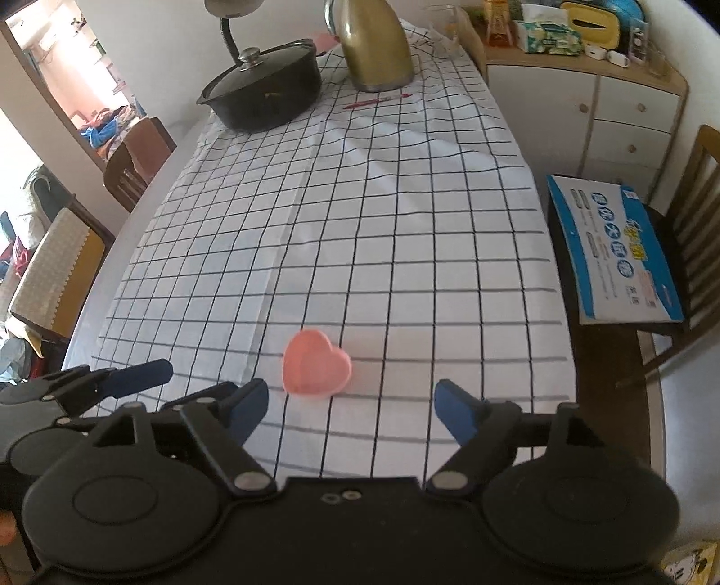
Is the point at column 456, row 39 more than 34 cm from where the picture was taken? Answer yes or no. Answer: Yes.
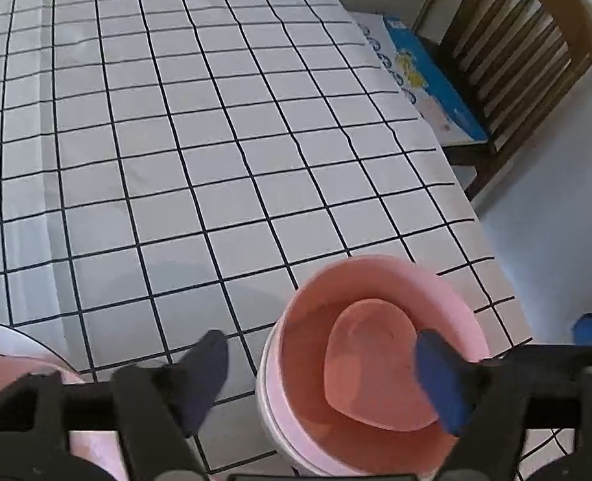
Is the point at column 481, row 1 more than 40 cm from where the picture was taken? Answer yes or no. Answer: Yes.
